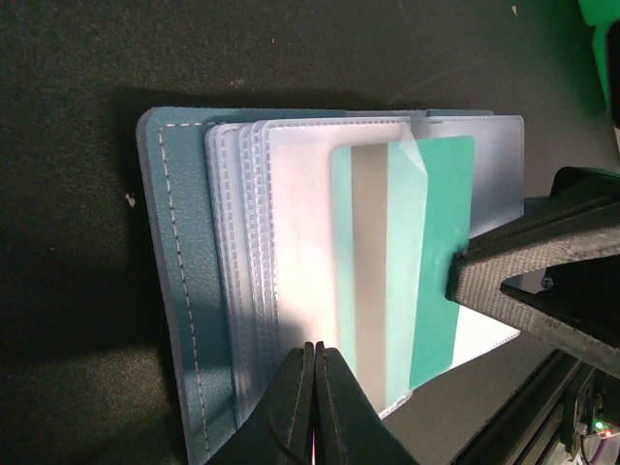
how far apart pixel (353,137) and the teal card at (444,228)
Options: 2 centimetres | 5 centimetres
Answer:
5 centimetres
how far apart pixel (511,372) and pixel (4,309)
Options: 16 centimetres | 26 centimetres | 43 centimetres | 10 centimetres
Answer:
26 centimetres
how far apart pixel (253,160) and pixel (84,68)
Options: 6 centimetres | 10 centimetres | 3 centimetres | 2 centimetres
Answer:
3 centimetres
how far apart pixel (372,282) and pixel (158,150)
I need it in cm. No need to be exact.
Answer:
7 centimetres.
depth check: pixel (158,150) vs the teal card at (444,228), which is farther
Options: pixel (158,150) | the teal card at (444,228)
Answer:
the teal card at (444,228)
